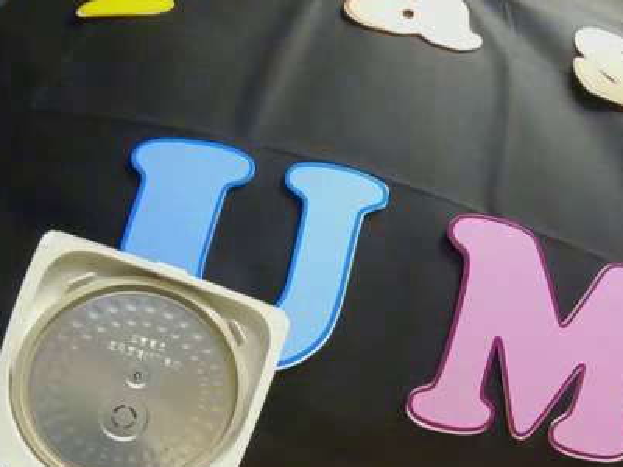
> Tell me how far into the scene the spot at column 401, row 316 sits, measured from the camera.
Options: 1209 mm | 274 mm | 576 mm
576 mm
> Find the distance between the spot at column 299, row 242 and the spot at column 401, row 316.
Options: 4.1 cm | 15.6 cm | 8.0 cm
15.6 cm
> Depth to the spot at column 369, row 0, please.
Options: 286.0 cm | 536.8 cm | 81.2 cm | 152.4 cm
81.2 cm
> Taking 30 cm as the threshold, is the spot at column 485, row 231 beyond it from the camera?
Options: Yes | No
Yes
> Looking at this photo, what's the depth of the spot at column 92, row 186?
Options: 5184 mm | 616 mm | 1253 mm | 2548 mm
616 mm
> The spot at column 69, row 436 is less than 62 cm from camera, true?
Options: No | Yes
Yes
